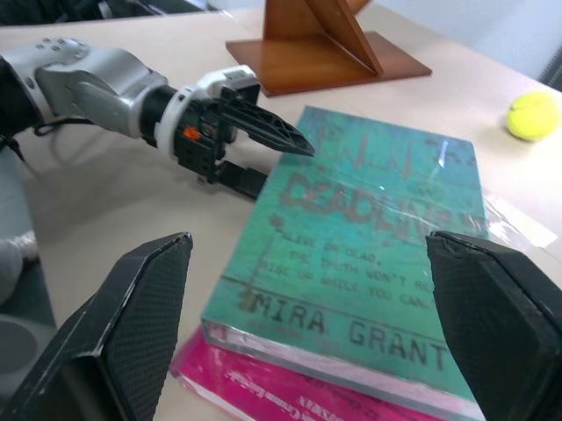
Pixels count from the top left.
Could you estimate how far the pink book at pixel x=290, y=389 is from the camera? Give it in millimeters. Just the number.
187
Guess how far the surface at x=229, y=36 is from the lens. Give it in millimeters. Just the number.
566
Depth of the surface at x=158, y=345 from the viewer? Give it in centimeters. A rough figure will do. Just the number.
7
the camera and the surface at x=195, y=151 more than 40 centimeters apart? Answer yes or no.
no
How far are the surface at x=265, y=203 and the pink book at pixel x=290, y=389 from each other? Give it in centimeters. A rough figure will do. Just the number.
11
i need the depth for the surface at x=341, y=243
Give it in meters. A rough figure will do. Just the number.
0.21
